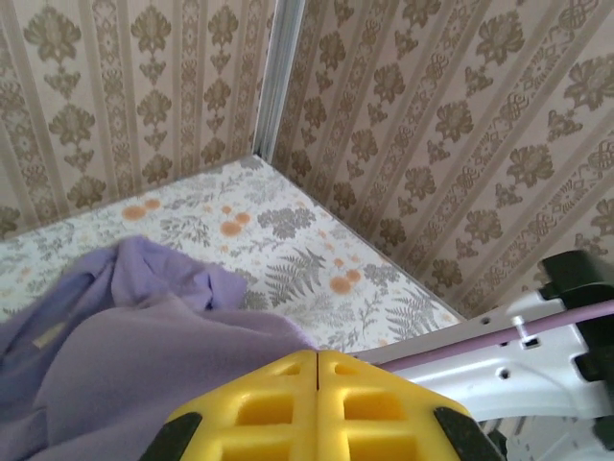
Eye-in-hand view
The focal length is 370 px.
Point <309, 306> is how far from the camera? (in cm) About 64.7 cm.
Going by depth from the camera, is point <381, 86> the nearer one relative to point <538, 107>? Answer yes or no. No.
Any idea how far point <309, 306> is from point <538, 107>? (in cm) About 46.9 cm.
